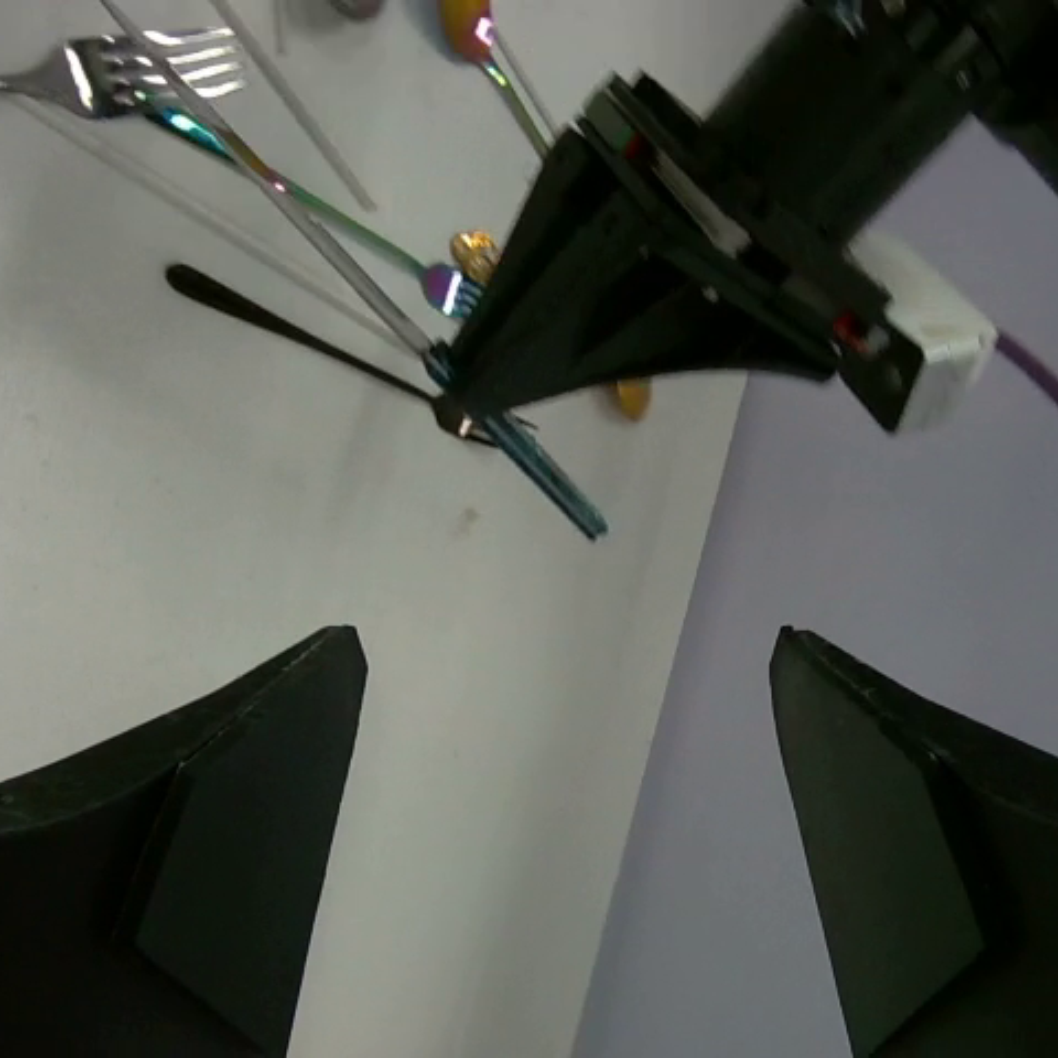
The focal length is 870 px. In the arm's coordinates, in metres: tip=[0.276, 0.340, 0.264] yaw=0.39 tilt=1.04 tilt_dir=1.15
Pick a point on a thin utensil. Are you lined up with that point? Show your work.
Thin utensil: at (91, 76)
Where the gripper would land if lowered vertically: (5, 485)
Error right in the image ≈ 0.046 m
Error up in the image ≈ 0.146 m
Image right, in the arm's axes = (cos(yaw), sin(yaw)) = (cos(0.39), sin(0.39)) = (0.925, 0.380)
Image up, in the arm's axes = (-sin(yaw), cos(yaw)) = (-0.380, 0.925)
Move = error right × image right + error up × image up = 0.046 × (0.925, 0.380) + 0.146 × (-0.380, 0.925) = (-0.013, 0.153) m
Goal = tip + move = (0.276, 0.340) + (-0.013, 0.153) = (0.263, 0.493) m
Distance to move = √((-0.013)² + 0.153²) = 0.154 m
Lined up (within 0.02 m)? 0.154 ≥ 0.02, so no
